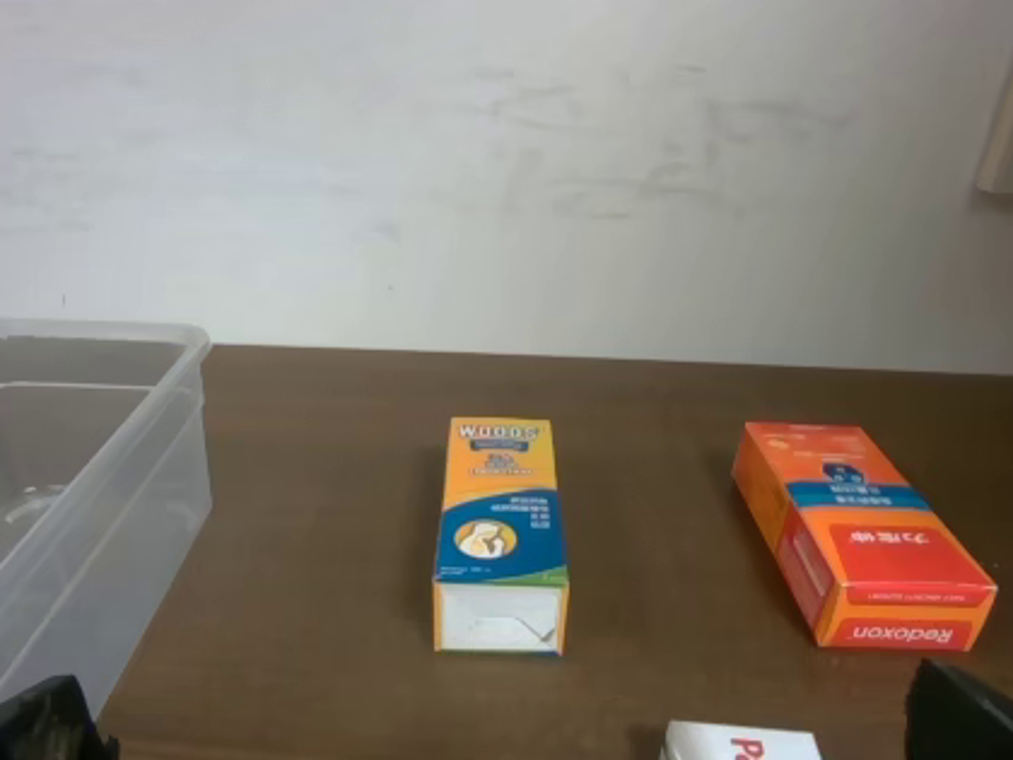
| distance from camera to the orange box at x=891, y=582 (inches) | 13 |
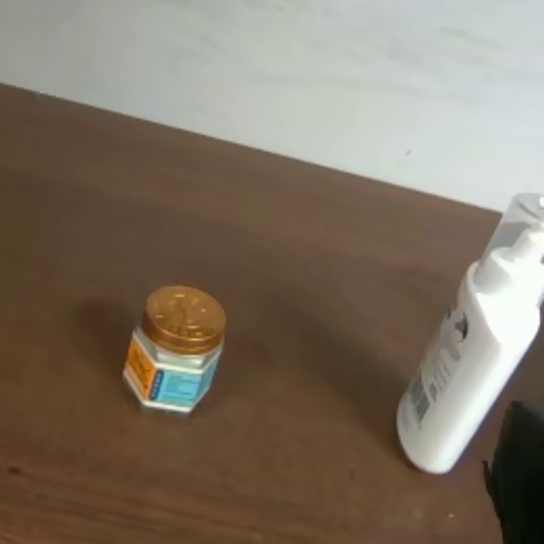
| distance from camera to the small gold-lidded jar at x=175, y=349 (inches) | 12 |
